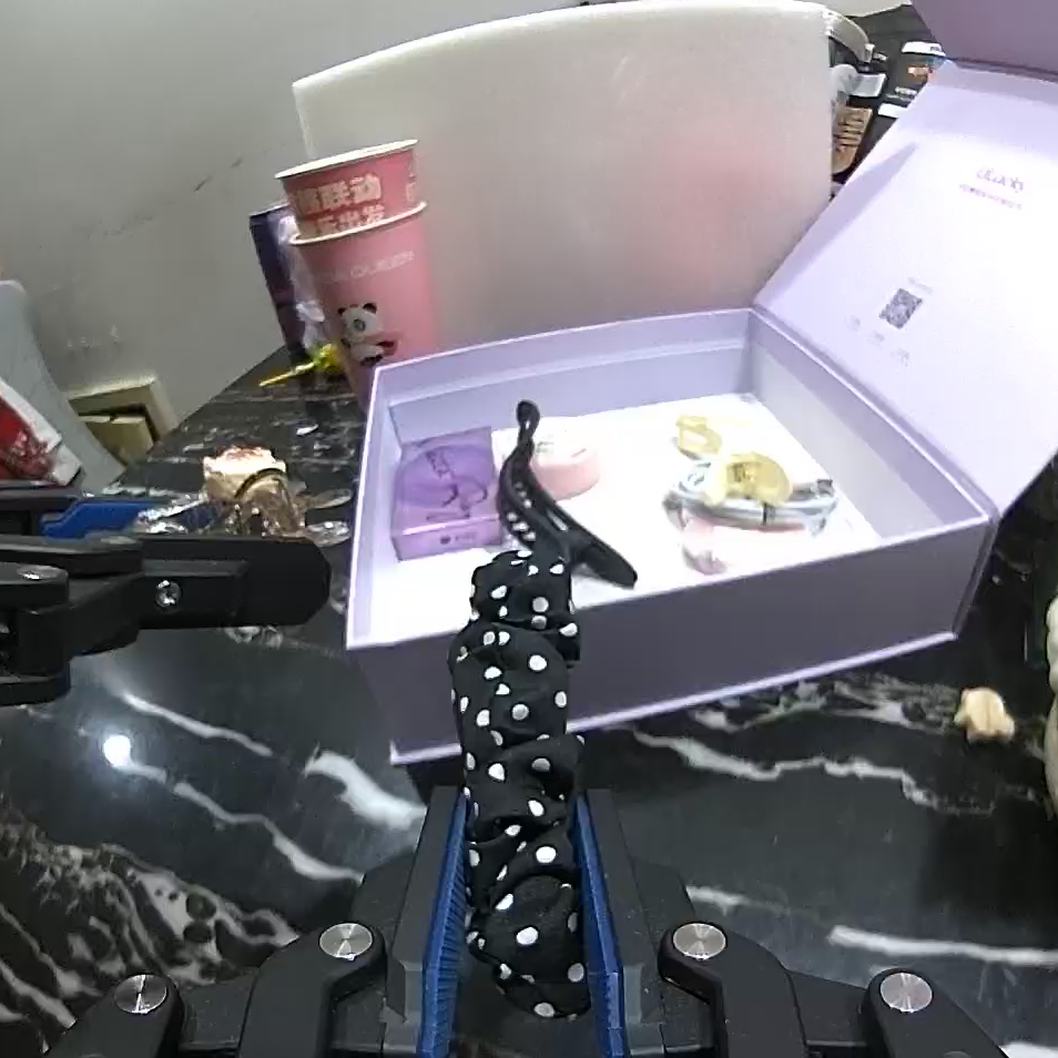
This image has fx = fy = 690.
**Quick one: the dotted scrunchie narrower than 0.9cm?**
no

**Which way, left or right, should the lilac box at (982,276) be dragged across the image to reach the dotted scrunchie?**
left

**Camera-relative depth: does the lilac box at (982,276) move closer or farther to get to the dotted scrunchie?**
closer

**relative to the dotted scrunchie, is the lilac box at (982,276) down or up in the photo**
up

